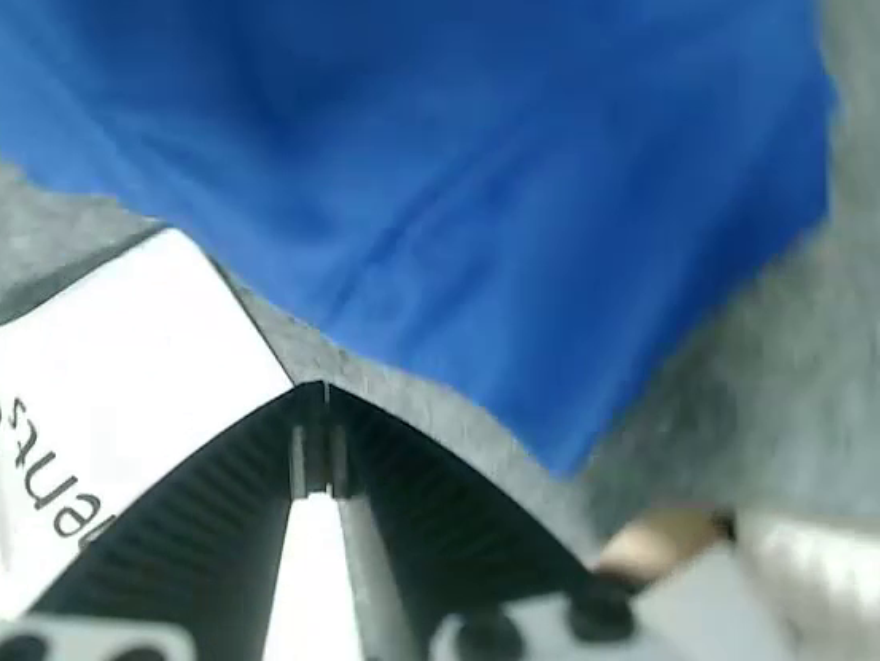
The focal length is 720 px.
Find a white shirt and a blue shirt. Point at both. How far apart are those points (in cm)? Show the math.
White shirt: at (118, 344), depth ≈ 19.4 cm
Blue shirt: at (467, 105), depth ≈ 17.6 cm
Difference across the image ≈ 11.0 cm
Depth difference = 19.4 - 17.6 = 1.8 cm
Straight-line distance = √(difference across the image² + depth difference²) = √(11.0² + 1.8²) = 11.1 cm
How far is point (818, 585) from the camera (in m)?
0.212
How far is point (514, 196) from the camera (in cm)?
18.3
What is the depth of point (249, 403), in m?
0.207
